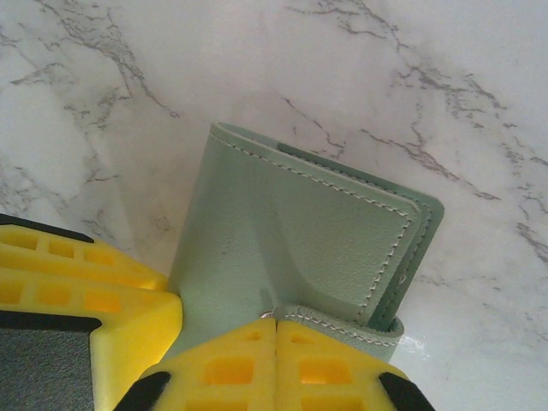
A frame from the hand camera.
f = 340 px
Could you check which is nearer to the camera, pixel (312, 335) or pixel (331, 150)?
Pixel (312, 335).

depth from camera for pixel (225, 294)
10.9 cm.

How far off is pixel (118, 220) from whoever took this picture?
14.3 cm.

how far pixel (118, 220) from pixel (265, 77)
8.6 cm.

Checking: how far is pixel (291, 139) from my camera right now?
11.7 cm.

Depth reading at pixel (217, 109)?
12.2 cm.

Where along the depth axis is pixel (265, 77), counting from the camera?
11.5 cm.

